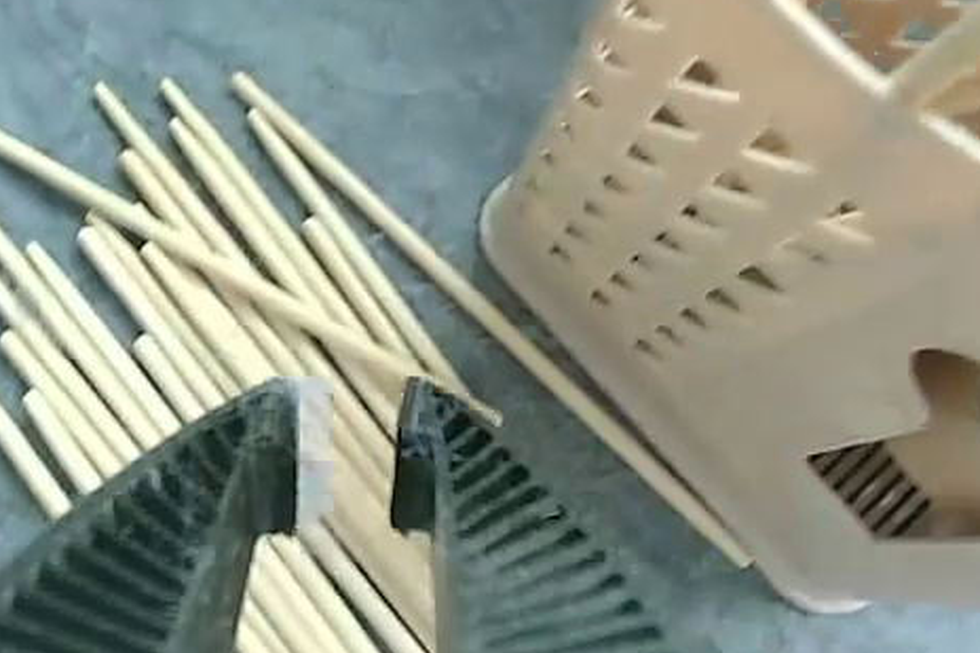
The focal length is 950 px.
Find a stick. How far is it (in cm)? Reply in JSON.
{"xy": [448, 277], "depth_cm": 26.8}
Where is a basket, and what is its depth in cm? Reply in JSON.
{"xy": [763, 246], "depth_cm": 16.7}
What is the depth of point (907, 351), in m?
0.152
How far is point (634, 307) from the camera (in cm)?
22.5
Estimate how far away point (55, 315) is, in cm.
25.5
